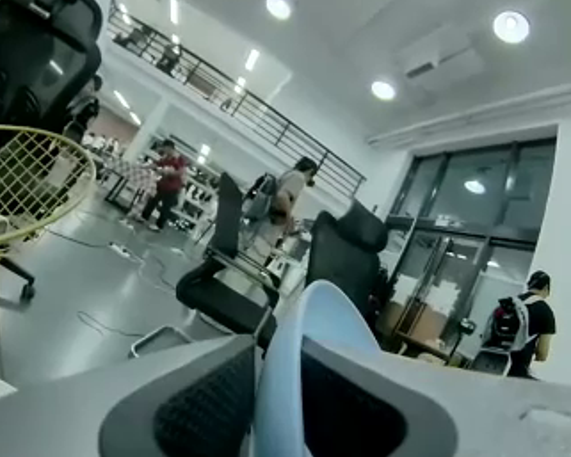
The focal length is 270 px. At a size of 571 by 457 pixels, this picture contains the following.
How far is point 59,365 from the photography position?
0.77 m

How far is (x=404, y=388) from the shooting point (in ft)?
0.22

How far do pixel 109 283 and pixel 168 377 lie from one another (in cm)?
194.8

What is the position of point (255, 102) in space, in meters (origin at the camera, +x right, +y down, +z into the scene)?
(-0.742, -3.132, 6.189)

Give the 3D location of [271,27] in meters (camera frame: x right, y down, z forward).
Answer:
(-0.318, -4.941, 5.562)

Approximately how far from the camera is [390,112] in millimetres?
6431

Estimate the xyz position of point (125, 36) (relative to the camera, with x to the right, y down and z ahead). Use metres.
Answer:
(-3.899, -4.616, 4.950)

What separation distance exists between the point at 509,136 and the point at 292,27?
5.26 metres

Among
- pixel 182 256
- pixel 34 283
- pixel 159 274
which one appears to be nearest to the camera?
pixel 34 283

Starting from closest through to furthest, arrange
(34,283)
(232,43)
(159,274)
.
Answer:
(34,283) → (159,274) → (232,43)

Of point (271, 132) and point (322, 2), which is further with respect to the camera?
point (271, 132)

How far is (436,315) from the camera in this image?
3969 mm

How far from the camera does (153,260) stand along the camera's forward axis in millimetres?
2638

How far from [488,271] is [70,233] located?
5222 mm

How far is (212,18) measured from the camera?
5452 millimetres

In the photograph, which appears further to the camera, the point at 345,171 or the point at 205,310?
the point at 345,171

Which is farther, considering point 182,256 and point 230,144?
point 230,144

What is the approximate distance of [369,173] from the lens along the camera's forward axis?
7.03 meters

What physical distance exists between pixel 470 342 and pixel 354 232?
11.607ft

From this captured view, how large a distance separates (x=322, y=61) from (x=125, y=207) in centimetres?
571.6

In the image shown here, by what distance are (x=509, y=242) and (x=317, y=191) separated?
13.997 ft

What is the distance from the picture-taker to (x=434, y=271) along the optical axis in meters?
4.41

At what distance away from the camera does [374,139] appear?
6762mm
